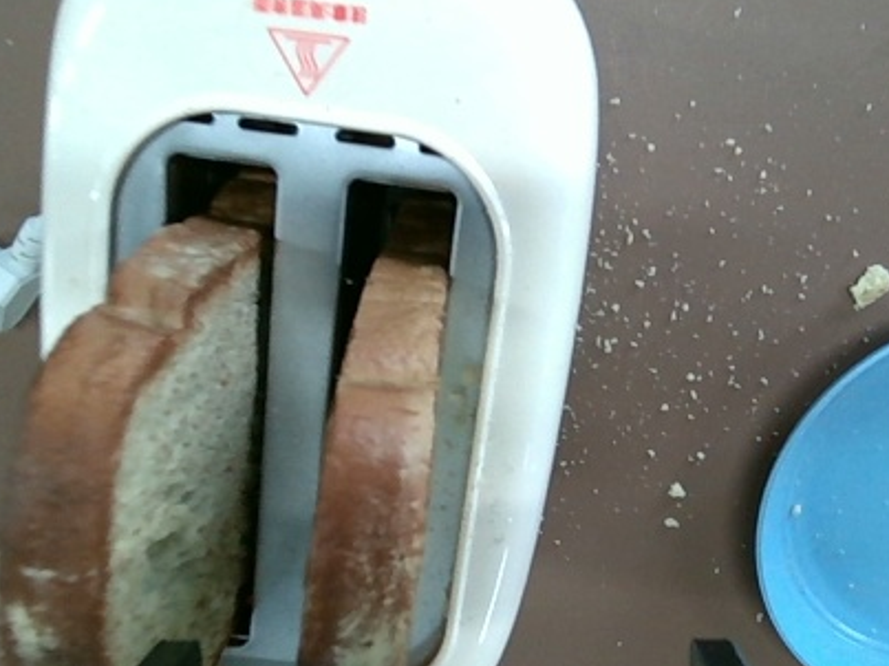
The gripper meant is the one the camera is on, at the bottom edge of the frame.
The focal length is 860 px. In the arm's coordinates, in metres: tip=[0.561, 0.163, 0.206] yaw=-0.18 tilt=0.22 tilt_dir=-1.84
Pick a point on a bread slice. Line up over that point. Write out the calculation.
Bread slice: at (373, 492)
Going straight down, the gripper lands at: (463, 525)
Offset right in the picture ≈ -0.010 m
Offset up in the picture ≈ 0.043 m
Picture right, in the arm's axes = (cos(yaw), sin(yaw)) = (cos(-0.18), sin(-0.18)) = (0.984, -0.179)
Picture up, in the arm's axes = (-sin(yaw), cos(yaw)) = (0.179, 0.984)
Move = offset right × picture right + offset up × picture up = -0.010 × (0.984, -0.179) + 0.043 × (0.179, 0.984) = (-0.002, 0.044) m
Goal = tip + move = (0.561, 0.163) + (-0.002, 0.044) = (0.559, 0.207) m
Length of the move = √((-0.002)² + 0.044²) = 0.044 m
Already lined up (within 0.02 m)? 0.044 ≥ 0.02, so no
